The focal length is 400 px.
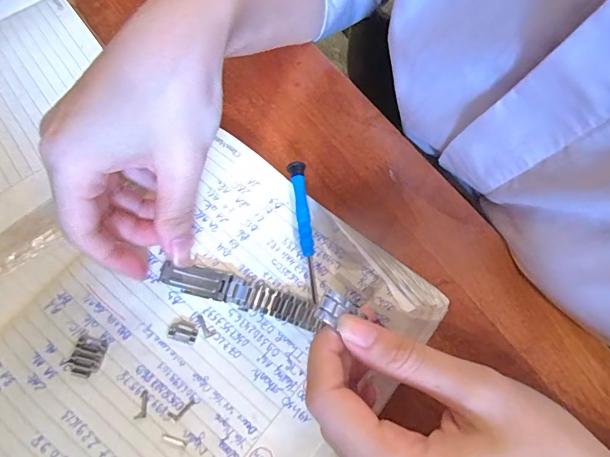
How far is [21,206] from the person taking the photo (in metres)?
0.22

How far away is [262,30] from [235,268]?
0.428 ft

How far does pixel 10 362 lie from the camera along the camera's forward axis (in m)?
0.19

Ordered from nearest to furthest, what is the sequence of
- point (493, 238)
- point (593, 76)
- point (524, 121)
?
point (593, 76)
point (524, 121)
point (493, 238)

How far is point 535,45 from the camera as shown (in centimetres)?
16.7

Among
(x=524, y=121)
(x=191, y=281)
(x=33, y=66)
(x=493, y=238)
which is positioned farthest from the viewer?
(x=33, y=66)

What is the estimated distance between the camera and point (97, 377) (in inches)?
7.53

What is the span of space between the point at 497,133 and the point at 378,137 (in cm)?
8.2

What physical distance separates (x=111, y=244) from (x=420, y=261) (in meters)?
0.16

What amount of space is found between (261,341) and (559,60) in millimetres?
179

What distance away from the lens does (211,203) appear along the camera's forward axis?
8.96 inches

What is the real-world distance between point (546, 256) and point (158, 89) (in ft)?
0.61

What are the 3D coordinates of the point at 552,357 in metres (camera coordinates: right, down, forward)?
(0.129, 0.067, 0.208)

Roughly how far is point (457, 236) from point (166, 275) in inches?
6.47

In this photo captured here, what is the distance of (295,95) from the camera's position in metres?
0.27

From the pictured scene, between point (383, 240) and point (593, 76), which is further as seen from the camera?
point (383, 240)

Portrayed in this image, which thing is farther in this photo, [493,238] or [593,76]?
[493,238]

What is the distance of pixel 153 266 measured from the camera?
21.3cm

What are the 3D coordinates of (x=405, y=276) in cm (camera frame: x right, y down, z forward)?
(5.3, 2.5, 21.1)

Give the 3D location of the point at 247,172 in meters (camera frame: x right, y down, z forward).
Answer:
(-0.034, -0.033, 0.236)

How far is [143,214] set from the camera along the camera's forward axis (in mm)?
210

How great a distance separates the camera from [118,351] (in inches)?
7.73

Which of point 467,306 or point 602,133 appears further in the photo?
point 467,306
